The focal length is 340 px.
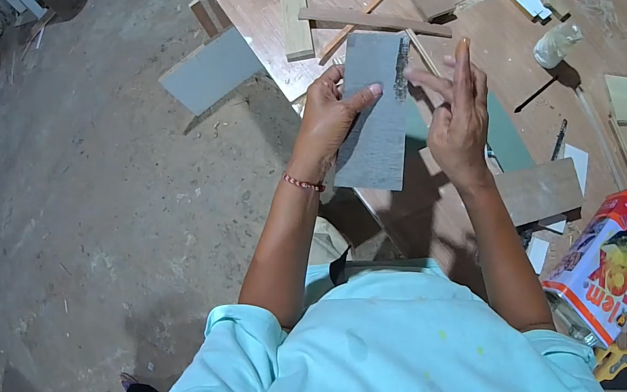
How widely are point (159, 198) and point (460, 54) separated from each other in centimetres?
146.4

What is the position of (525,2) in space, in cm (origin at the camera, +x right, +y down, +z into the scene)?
(47.0, -44.5, 58.0)

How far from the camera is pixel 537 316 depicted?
31.2 centimetres

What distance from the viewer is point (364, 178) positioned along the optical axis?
348 mm

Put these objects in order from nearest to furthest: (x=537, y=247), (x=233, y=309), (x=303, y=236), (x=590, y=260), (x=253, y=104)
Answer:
1. (x=233, y=309)
2. (x=303, y=236)
3. (x=590, y=260)
4. (x=537, y=247)
5. (x=253, y=104)

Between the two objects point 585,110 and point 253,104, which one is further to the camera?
point 253,104

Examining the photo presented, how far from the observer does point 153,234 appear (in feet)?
4.675

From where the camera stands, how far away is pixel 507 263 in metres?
0.324

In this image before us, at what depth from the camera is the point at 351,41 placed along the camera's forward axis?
355 millimetres

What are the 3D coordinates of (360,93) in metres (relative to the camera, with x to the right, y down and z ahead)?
(0.046, -0.104, 0.337)

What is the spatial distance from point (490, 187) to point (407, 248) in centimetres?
25.1

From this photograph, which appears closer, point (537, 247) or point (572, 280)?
point (572, 280)

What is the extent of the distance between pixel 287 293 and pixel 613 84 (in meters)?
0.806

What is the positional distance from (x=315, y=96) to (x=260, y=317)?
0.719ft

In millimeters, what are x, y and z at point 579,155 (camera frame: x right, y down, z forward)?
(510, -73, 515)

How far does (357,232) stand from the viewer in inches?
53.06

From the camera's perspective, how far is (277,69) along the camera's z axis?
0.633 meters

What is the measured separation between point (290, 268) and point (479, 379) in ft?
0.718

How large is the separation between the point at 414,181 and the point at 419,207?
47 mm

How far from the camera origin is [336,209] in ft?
4.510

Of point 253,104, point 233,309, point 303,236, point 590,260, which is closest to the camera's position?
point 233,309

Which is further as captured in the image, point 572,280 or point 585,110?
point 585,110

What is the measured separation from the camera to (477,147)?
0.306 meters
